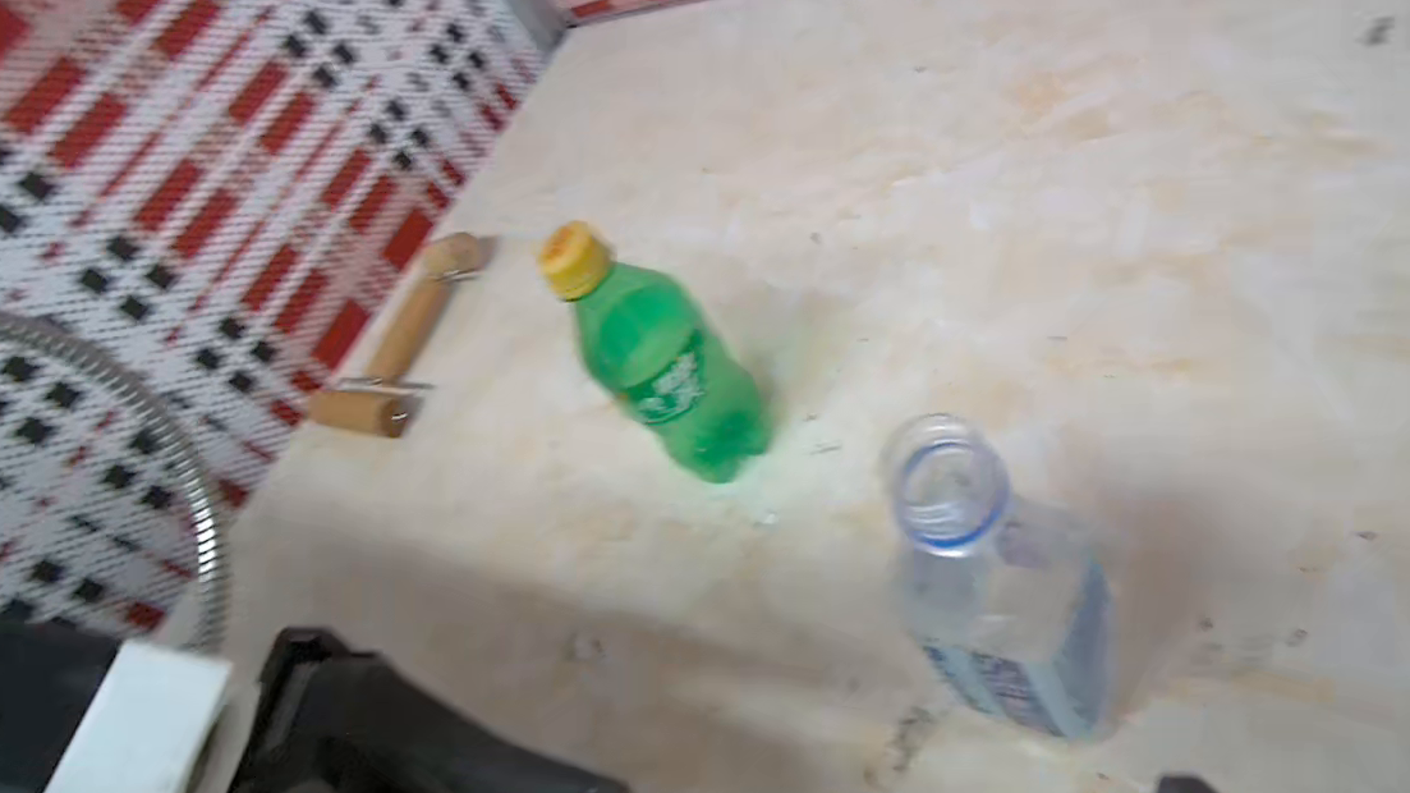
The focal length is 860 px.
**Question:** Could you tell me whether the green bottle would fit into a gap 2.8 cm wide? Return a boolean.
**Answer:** False

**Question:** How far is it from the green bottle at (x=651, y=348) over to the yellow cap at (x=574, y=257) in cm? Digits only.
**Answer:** 5.5

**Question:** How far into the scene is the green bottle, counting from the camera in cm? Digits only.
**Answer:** 40.2

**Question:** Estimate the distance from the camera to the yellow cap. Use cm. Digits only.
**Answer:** 37.6

